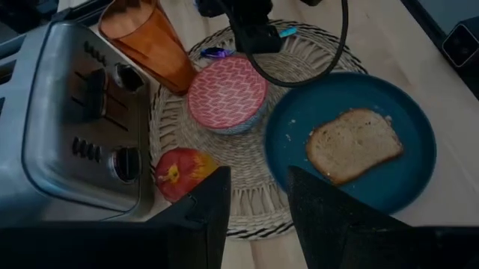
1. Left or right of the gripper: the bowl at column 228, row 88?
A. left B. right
A
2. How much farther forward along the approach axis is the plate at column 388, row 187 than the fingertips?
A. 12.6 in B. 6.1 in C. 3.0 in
B
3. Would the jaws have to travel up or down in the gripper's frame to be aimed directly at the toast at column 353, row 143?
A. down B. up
A
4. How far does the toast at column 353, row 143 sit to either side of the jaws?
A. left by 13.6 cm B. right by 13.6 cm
B
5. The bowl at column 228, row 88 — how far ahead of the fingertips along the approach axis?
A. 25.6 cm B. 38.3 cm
A
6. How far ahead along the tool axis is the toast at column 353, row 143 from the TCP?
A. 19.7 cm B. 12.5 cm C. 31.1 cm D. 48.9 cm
A
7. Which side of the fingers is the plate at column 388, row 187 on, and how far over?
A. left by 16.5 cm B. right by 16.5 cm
B
